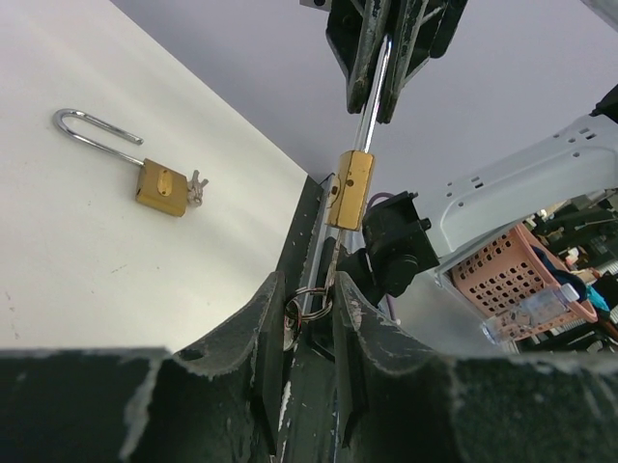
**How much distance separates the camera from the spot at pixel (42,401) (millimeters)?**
32 millimeters

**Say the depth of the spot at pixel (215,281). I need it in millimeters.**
359 millimeters

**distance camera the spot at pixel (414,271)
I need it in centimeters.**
38.7 centimeters

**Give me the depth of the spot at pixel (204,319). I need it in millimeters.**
323 millimeters

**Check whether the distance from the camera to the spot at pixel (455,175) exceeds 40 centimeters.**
yes

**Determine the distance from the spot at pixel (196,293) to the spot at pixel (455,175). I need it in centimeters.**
54.4 centimeters

